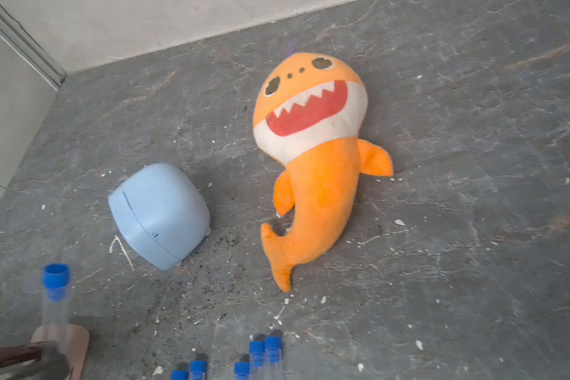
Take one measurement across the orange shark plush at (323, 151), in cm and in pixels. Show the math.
Physical size: about 18.2 cm
Endpoints: (316, 54), (330, 248)
Size in the image = sqrt((330 - 316)^2 + (248 - 54)^2) = 195 px
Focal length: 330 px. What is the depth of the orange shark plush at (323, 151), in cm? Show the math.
Distance from the camera = focal length * physical size / size in the image = 330 * 18.2 / 195 = 30.8 cm
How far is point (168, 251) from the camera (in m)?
0.355
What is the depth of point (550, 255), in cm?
26.5
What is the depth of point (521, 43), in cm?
35.5
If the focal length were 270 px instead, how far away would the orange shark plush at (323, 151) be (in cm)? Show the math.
Distance from the camera = focal length * physical size / size in the image = 270 * 18.2 / 195 = 25.2 cm
